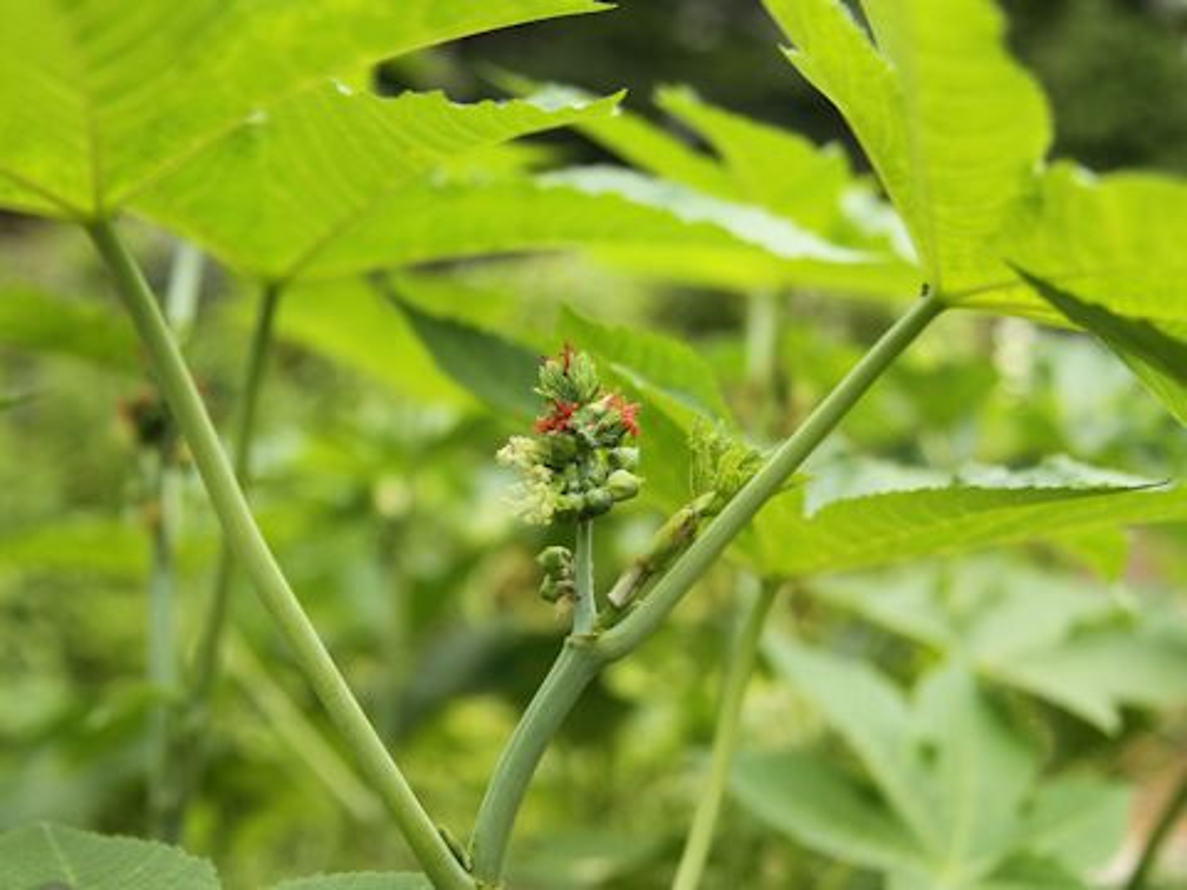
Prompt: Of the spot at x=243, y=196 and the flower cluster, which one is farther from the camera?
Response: the spot at x=243, y=196

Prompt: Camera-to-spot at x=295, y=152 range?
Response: around 952 mm

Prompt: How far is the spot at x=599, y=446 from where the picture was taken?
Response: around 833 mm

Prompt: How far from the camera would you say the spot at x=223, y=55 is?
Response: around 791 mm

